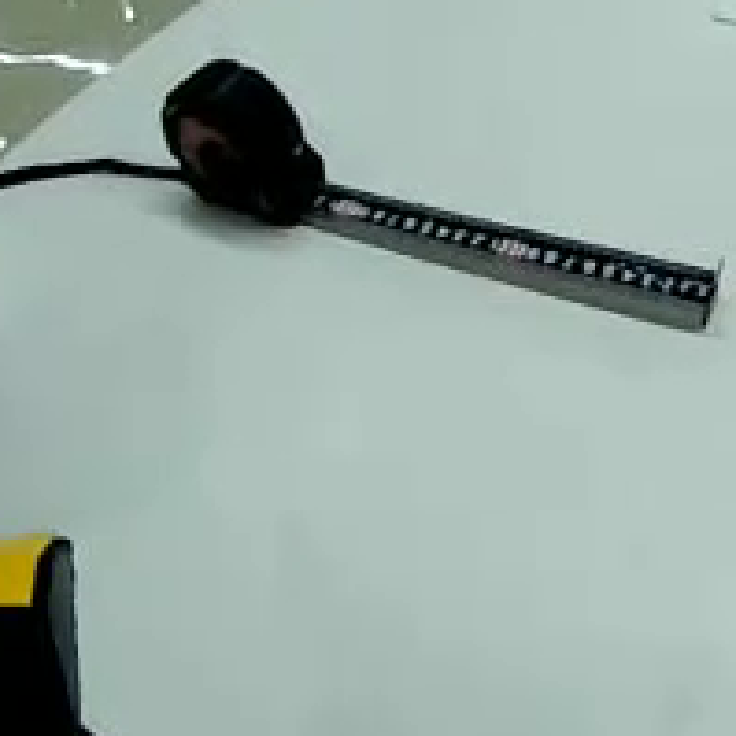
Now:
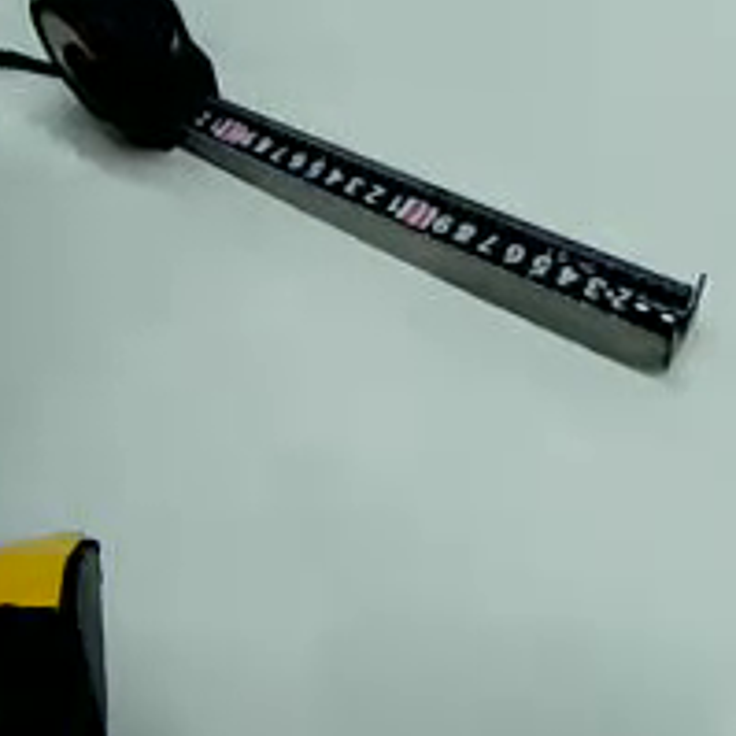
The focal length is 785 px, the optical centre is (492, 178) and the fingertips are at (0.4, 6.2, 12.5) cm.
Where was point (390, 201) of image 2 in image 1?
[490, 243]
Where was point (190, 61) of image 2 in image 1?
[307, 156]
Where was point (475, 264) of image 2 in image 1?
[560, 278]
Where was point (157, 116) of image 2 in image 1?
[287, 200]
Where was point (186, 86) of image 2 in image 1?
[306, 176]
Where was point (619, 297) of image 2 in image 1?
[667, 282]
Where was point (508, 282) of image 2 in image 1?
[586, 287]
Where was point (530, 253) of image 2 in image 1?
[599, 264]
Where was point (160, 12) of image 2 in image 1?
[285, 118]
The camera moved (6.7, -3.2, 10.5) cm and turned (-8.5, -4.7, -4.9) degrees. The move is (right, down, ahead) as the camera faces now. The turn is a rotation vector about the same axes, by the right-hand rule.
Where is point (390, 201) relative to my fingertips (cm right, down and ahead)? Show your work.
In image 1: (490, 243)
Lens distortion: small
With the camera's turn undone = (490, 243) rotated by (8.5, 4.7, 4.9) degrees = (554, 129)
Disparity in x = 554 - 390 = 164 px
Pixels from centre = 554 - 492 = 62 px
Depth = (focal length * move right - pixels from centre * move ahead) / disparity = (785 * 6.7 - 62 * 10.5) / 164 = (5259.5 - 651) / 164 = 4608.5 / 164 = 28.1 cm
Right of the camera = (x - centre x) * depth / focal length = (390 - 492) * 28.1 / 785 = -3.7 cm
Down from the camera = (y - centre y) * depth / focal length = (201 - 178) * 28.1 / 785 = 0.8 cm
Offset = (right, down, depth) - fingertips = (-3.7, 0.8, 28.1) - (0.4, 6.2, 12.5) = (-4.1, -5.4, 15.6) cm
Would closing now pinch that exact spot? no
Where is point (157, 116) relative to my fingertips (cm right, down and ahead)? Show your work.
In image 1: (287, 200)
Lens distortion: too large to triangulate
Depth by eye ≈ 31.5 cm
Right of the camera ≈ -14.4 cm
Down from the camera ≈ -2.7 cm
Offset = (right, down, depth) - fingertips = (-14.4, -2.7, 31.5) - (0.4, 6.2, 12.5) = (-14.8, -8.9, 19.0) cm
Would closing now pinch that exact spot? no
